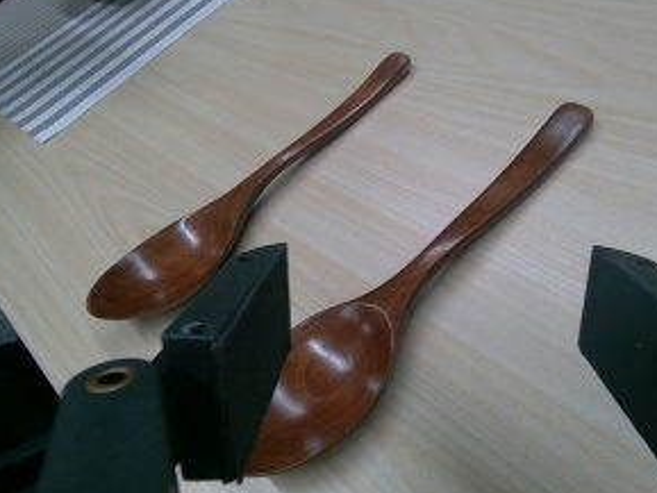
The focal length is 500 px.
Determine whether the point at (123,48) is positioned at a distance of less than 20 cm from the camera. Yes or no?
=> no
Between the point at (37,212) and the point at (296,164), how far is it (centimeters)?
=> 15 cm
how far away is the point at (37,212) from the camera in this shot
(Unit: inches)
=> 11 in
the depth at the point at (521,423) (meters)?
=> 0.14 m
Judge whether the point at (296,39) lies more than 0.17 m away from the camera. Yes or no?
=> yes
